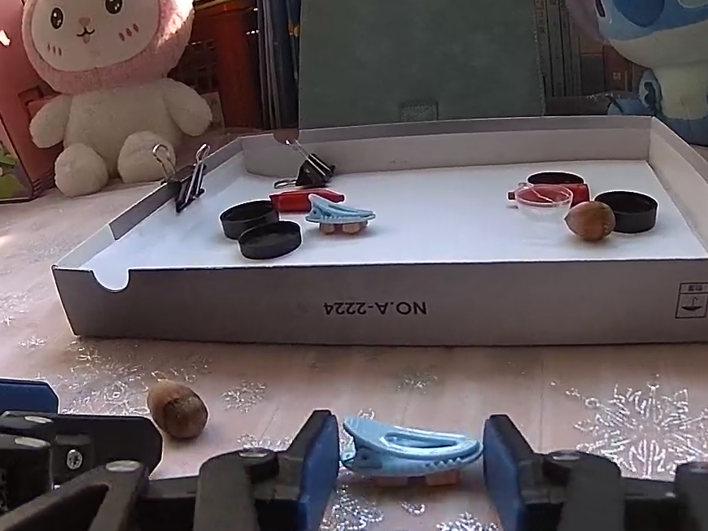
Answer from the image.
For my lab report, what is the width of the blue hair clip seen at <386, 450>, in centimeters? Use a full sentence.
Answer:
The blue hair clip seen at <386, 450> is approximately 1.3 centimetres in width.
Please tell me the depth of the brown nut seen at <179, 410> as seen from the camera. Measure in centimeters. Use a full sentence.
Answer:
From the look of it, the brown nut seen at <179, 410> is 18.4 centimetres from the camera.
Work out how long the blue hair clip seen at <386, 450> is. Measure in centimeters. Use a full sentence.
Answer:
Along its longest axis, the blue hair clip seen at <386, 450> measures 3.0 centimetres.
